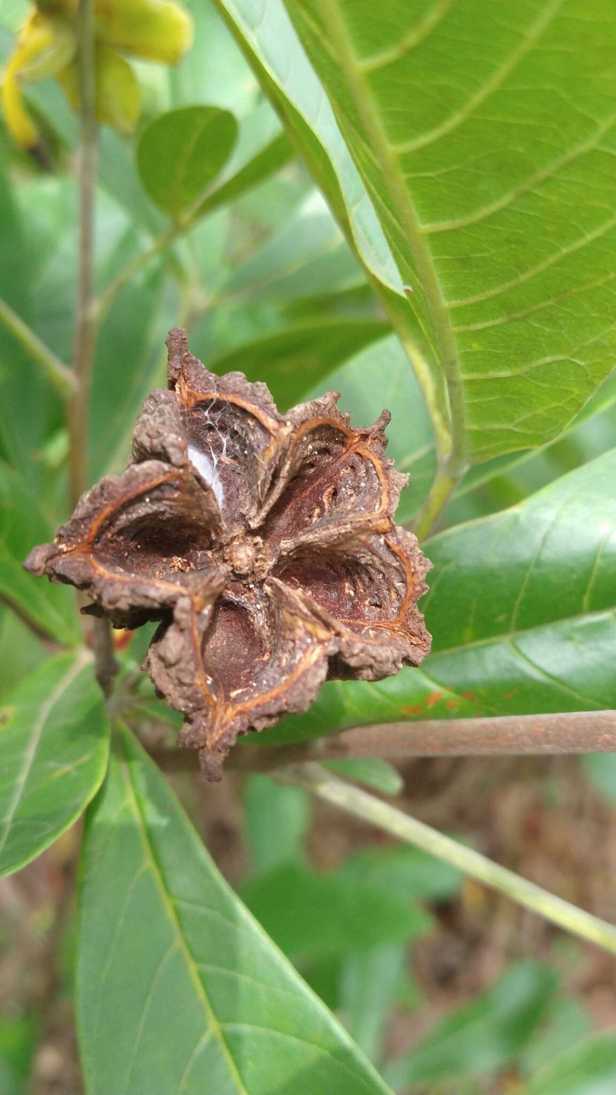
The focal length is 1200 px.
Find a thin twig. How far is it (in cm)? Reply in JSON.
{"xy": [136, 268], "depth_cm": 22.0}
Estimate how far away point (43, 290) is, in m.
0.26
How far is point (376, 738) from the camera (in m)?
0.17
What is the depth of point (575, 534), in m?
0.17
